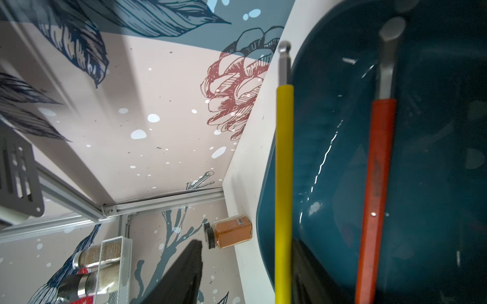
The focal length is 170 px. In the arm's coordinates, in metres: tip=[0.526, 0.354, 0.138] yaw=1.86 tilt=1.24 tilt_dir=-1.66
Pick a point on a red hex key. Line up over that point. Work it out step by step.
Red hex key: pixel (377, 184)
Going straight down, the gripper lands at: (377, 215)
Error right in the image ≈ -0.001 m
Error up in the image ≈ 0.022 m
Image right, in the arm's axes = (cos(yaw), sin(yaw)) = (cos(1.86), sin(1.86)) = (-0.285, 0.958)
Image up, in the arm's axes = (-sin(yaw), cos(yaw)) = (-0.958, -0.285)
Move = error right * image right + error up * image up = -0.001 * (-0.285, 0.958) + 0.022 * (-0.958, -0.285) = (-0.021, -0.007) m
Goal = tip + move = (0.526, 0.354) + (-0.021, -0.007) = (0.505, 0.347) m
Distance to move = sqrt((-0.021)^2 + (-0.007)^2) = 0.022 m
Already lined up (within 0.02 m)? 0.022 >= 0.02, so no
